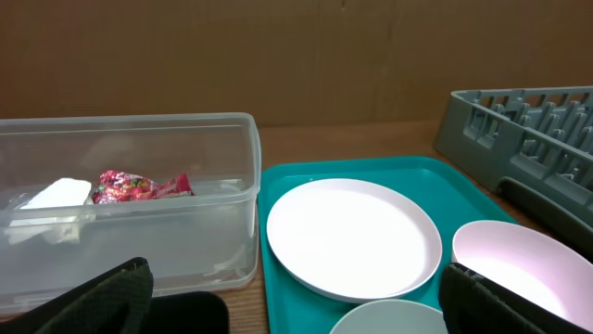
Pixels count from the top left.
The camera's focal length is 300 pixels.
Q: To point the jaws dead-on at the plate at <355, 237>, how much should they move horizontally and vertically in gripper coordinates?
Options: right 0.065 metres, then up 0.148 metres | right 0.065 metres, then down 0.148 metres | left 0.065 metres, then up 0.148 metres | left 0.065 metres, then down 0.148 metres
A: right 0.065 metres, then down 0.148 metres
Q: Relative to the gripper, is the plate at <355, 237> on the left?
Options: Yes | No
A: No
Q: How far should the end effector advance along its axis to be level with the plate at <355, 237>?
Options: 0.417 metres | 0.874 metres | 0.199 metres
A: 0.199 metres
